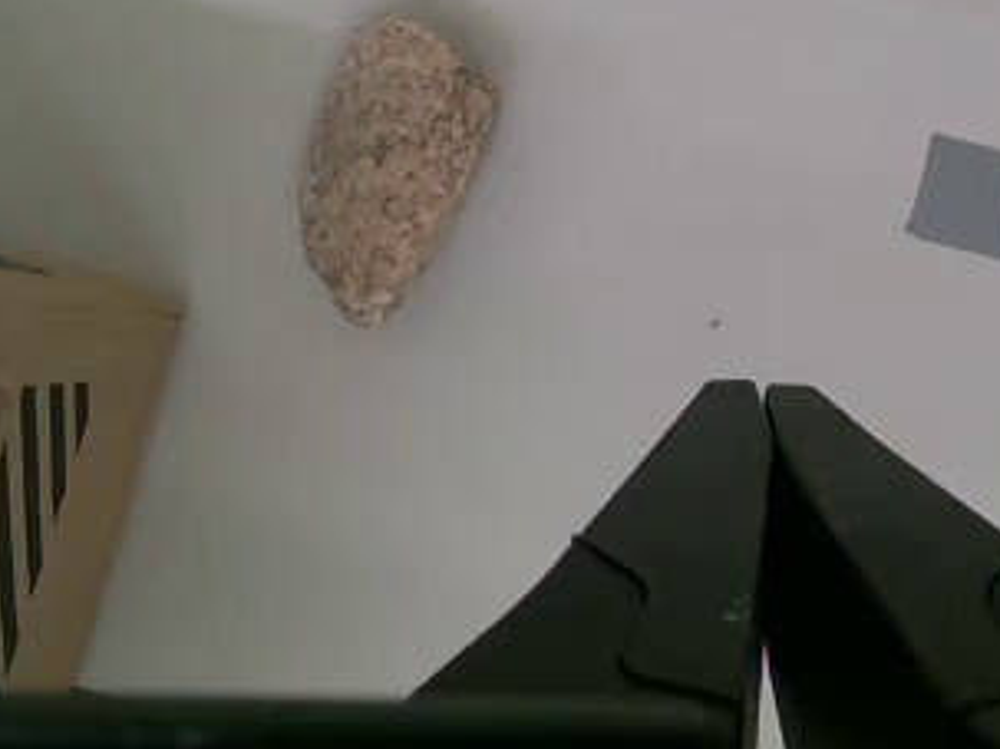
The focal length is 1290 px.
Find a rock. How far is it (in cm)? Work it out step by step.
Position in the image: (407, 113)
Endpoints: (332, 294), (441, 39)
Apparent span = √((441 - 332)² + (294 - 39)²) = 277 px
True span ≈ 6.5 cm
Depth = focal length × true span / apparent span = 1290 × 6.5 / 277 = 30.3 cm
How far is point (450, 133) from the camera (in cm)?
29.8
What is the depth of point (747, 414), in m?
0.099
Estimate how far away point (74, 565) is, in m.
0.285
